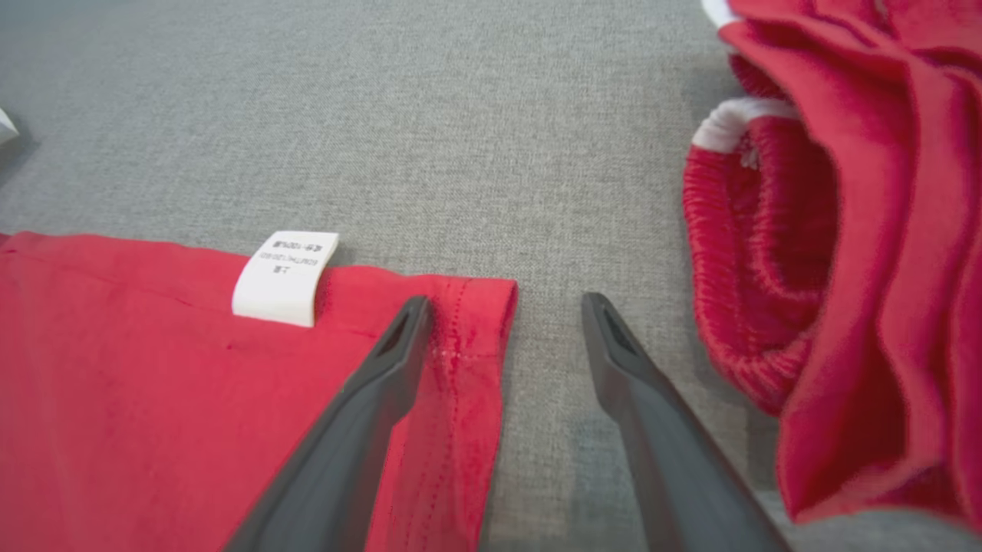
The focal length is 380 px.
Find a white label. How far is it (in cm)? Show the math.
Location: (283, 277)
Edges: (270, 320), (297, 231)
Apparent size = √((297 − 270)² + (320 − 231)²) = 93 px
True size ≈ 2.9 cm
Distance = focal length × true size ÷ apparent size = 380 × 2.9 ÷ 93 = 11.8 cm
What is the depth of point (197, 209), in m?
0.141
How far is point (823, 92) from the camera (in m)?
0.067
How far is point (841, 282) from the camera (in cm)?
6.1
